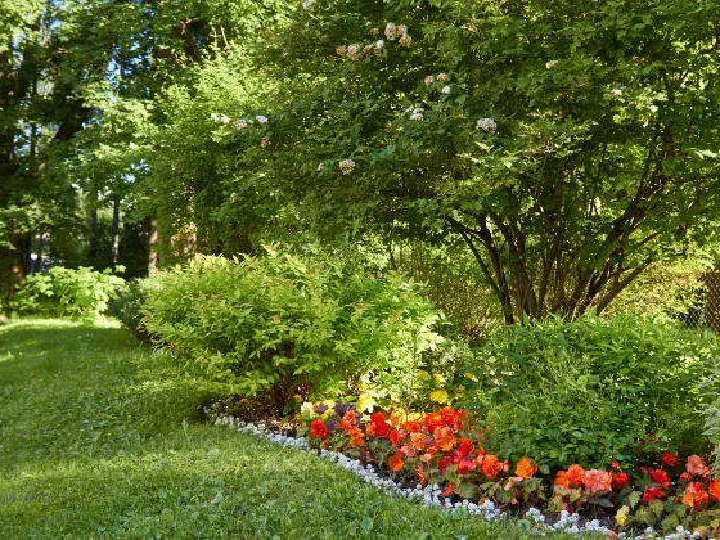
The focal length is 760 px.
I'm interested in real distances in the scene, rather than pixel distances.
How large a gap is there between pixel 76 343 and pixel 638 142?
8.78 m

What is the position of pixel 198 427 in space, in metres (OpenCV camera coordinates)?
(-1.14, 1.12, 5.41)

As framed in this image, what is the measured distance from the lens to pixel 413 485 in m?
3.84

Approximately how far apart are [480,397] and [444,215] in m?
2.55

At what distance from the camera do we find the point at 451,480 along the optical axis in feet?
11.6

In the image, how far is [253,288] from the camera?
5484 millimetres

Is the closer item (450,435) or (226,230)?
(450,435)

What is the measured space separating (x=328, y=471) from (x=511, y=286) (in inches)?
162

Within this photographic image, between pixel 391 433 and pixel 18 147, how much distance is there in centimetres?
1932

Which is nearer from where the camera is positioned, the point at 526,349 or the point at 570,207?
the point at 526,349

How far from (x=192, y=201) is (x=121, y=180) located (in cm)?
502

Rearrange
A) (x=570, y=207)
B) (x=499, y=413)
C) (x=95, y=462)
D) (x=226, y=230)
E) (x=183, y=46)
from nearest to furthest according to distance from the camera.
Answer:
(x=499, y=413) → (x=95, y=462) → (x=570, y=207) → (x=226, y=230) → (x=183, y=46)

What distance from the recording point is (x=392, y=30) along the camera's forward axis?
20.1ft

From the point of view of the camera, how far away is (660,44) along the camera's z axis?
5791mm

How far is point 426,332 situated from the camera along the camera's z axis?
571 cm

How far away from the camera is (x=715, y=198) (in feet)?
19.5

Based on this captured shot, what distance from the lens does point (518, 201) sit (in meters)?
6.48

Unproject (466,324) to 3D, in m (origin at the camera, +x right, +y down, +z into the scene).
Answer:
(1.29, 0.67, 9.26)

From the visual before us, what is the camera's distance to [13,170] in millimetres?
20008

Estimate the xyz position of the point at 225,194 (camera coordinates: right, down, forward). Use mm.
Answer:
(-1597, -894, 9054)

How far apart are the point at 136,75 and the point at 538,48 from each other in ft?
40.3

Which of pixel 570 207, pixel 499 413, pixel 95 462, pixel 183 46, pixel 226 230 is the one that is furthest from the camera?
pixel 183 46

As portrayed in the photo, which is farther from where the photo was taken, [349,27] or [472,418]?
[349,27]
